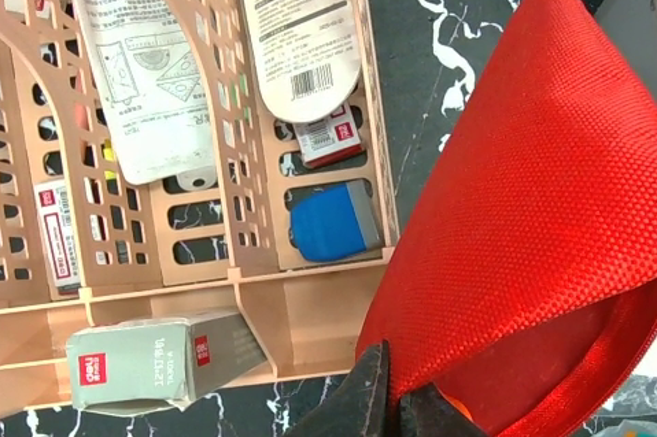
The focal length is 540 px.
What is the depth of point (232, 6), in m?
0.328
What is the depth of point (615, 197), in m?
0.102
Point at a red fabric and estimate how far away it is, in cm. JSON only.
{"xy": [564, 214], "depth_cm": 10.7}
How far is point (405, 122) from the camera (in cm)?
35.3
